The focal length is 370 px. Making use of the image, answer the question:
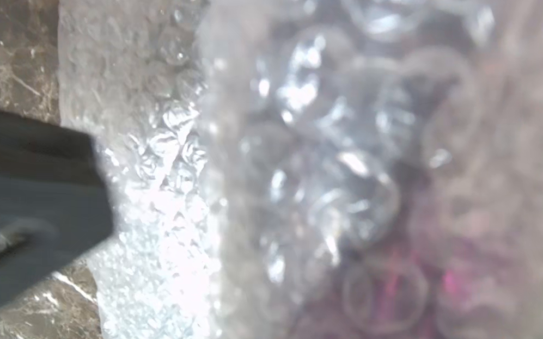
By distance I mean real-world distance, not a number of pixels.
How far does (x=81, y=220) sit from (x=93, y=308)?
0.139m

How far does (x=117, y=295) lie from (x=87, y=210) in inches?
4.52

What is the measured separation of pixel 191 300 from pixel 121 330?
0.209 feet

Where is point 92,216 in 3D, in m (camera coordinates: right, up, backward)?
(-0.039, -0.011, -0.093)

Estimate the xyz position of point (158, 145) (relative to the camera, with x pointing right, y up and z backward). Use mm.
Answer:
(-39, 7, -144)

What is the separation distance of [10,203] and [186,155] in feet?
0.194

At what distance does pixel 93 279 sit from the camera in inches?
7.86

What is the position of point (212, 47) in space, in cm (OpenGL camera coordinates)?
(-1.6, 3.2, -11.6)

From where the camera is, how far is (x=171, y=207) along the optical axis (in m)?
0.149

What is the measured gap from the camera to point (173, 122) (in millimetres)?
136

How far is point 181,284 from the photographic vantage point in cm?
16.0

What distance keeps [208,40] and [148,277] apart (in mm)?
103

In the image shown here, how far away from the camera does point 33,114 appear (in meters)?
0.185

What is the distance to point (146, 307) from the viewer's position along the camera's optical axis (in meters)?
0.180

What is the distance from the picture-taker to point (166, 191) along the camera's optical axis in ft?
0.486

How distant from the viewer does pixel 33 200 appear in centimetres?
8.5

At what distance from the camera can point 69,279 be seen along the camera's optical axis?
214mm

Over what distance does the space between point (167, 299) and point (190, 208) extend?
50 millimetres
